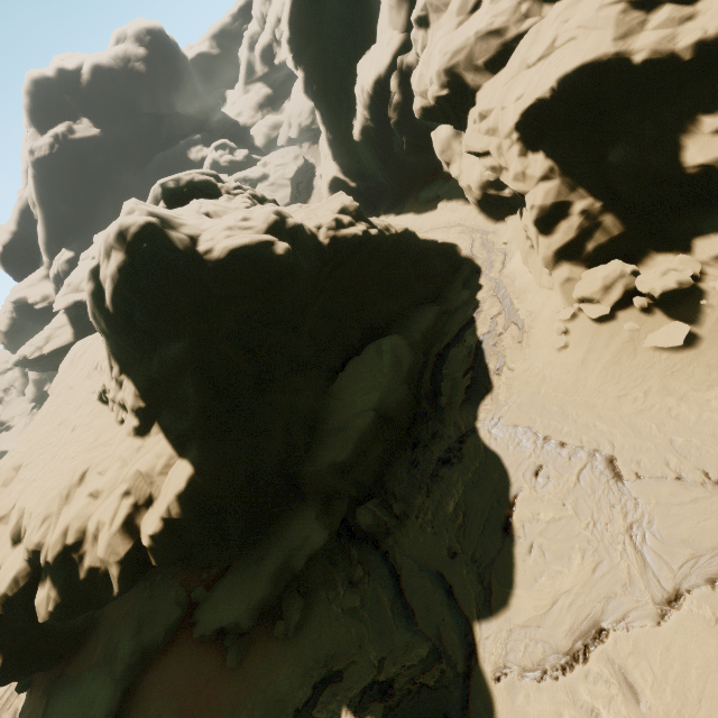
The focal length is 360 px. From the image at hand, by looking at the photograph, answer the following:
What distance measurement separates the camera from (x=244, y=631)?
35.9 feet

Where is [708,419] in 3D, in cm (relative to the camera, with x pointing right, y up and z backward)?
(849, -146, -873)

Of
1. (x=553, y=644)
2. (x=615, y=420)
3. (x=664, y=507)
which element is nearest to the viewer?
(x=553, y=644)

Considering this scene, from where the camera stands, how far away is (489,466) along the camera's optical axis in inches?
436

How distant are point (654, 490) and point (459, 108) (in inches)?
619

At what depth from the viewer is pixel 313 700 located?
31.3ft

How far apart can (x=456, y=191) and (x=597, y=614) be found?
2725cm

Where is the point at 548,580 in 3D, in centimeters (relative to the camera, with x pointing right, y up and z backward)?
(439, -514, -833)

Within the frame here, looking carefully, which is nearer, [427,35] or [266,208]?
[266,208]

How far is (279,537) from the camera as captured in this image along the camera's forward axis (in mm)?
12320

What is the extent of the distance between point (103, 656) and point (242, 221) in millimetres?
16269

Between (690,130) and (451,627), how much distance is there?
14.7m

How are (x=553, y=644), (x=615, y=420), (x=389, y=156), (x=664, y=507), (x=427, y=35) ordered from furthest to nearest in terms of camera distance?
(x=389, y=156), (x=427, y=35), (x=615, y=420), (x=664, y=507), (x=553, y=644)

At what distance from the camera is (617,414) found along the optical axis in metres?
9.98

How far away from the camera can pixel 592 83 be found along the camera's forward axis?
35.9 feet

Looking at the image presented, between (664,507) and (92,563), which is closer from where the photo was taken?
(664,507)

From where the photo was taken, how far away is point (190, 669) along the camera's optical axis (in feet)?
37.5

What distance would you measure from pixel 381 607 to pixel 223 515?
5326 millimetres

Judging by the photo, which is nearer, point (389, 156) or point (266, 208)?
point (266, 208)

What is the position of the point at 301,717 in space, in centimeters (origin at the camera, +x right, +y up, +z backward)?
(-153, -948, -949)

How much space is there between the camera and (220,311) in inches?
468

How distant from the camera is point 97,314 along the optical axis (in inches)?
464

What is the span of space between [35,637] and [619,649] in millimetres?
18616
